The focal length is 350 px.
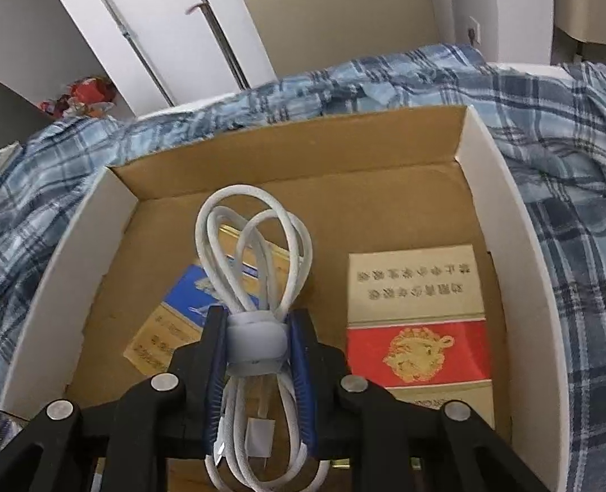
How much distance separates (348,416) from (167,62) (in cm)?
174.2

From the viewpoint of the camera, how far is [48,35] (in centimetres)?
200.7

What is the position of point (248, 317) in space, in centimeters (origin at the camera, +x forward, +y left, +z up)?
(11.5, 1.8, -2.5)

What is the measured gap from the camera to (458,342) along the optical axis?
0.115 meters

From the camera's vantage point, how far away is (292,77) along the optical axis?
28.6cm

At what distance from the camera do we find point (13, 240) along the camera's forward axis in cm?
24.1

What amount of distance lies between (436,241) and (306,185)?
3.34 inches

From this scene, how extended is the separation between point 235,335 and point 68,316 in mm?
133

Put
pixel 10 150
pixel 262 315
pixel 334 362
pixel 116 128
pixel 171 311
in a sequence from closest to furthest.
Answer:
pixel 334 362 → pixel 262 315 → pixel 171 311 → pixel 116 128 → pixel 10 150

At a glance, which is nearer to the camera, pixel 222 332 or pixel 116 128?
pixel 222 332

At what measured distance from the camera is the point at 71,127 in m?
0.320

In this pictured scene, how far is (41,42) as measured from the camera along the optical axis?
196.3 cm

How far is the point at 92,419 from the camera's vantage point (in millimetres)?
63

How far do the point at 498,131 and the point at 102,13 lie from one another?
171.4 cm

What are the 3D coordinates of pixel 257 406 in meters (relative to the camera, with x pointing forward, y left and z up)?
(0.129, 0.017, -0.065)

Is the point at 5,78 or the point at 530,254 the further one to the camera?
the point at 5,78

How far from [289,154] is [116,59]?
1.699m

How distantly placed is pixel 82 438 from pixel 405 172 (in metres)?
0.197

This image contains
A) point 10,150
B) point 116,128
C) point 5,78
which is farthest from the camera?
point 5,78

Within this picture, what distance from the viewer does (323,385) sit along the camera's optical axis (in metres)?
0.085

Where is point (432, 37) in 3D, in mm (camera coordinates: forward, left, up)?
(833, -405, 599)

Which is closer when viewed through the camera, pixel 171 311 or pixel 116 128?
pixel 171 311

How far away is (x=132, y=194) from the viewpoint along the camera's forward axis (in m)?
0.233
